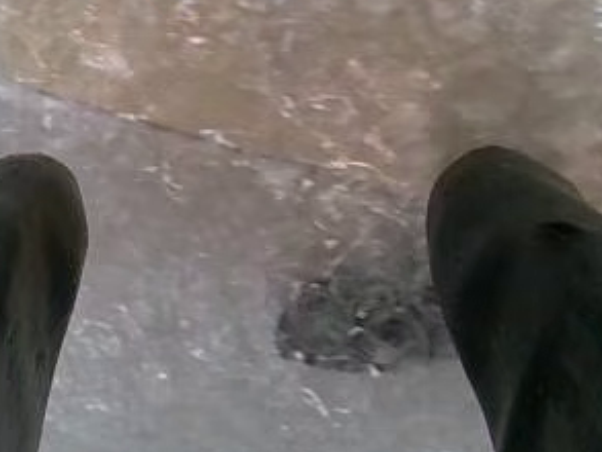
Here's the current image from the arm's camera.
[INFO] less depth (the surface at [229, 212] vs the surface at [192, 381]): The surface at [229, 212]
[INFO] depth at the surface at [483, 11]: 0.102 meters
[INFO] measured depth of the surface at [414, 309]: 0.131 meters
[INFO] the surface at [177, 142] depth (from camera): 0.118 meters
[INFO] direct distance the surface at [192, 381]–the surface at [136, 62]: 0.063 meters
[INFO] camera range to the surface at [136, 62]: 0.113 meters
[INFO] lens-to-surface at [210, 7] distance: 0.106 meters
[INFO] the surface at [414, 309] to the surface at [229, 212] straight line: 0.032 meters
